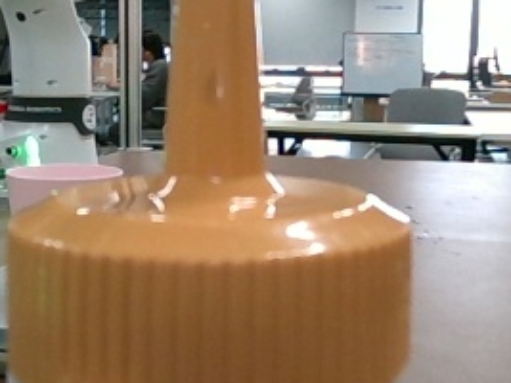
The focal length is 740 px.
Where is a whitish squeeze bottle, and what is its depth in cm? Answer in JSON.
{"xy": [213, 309], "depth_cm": 8.2}
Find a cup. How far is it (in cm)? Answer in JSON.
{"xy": [29, 184], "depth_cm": 46.5}
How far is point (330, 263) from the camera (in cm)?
8.7
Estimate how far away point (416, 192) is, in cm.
123.1
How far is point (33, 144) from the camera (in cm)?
102.8
